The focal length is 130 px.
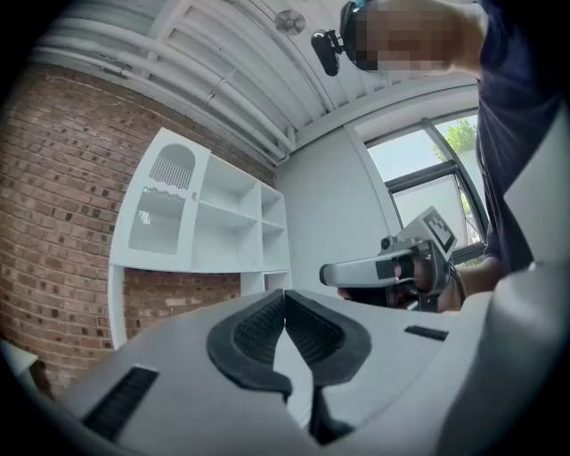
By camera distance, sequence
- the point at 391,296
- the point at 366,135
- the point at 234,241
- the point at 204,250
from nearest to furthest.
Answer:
the point at 391,296, the point at 204,250, the point at 234,241, the point at 366,135

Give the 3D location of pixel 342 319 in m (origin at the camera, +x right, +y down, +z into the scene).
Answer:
(0.031, 0.051, 0.061)

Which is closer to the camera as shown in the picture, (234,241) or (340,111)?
(234,241)

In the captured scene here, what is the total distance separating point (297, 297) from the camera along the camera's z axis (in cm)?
9.2

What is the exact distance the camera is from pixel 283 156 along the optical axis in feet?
4.889

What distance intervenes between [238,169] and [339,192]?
914 millimetres

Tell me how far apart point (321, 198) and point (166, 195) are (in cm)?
122.8

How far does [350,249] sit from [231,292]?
3.256ft

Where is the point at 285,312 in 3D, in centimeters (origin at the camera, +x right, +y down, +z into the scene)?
(0.0, 7.1, 10.0)

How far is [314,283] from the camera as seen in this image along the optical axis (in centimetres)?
115.0

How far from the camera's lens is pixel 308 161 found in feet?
4.931

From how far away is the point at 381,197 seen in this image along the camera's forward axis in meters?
0.968

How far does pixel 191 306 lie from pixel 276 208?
0.969 metres

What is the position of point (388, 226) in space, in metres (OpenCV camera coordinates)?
(0.812, 0.003, 0.899)

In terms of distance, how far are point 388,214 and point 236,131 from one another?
5.139 feet

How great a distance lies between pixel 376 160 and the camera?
142.2 cm

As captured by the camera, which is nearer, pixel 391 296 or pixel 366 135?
pixel 391 296

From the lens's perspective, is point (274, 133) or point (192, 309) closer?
point (192, 309)

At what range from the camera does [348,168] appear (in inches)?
47.00

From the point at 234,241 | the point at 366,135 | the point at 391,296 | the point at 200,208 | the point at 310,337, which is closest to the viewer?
the point at 310,337

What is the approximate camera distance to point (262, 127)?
129.3 cm

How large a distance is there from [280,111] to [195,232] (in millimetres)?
1556

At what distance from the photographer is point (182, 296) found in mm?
615
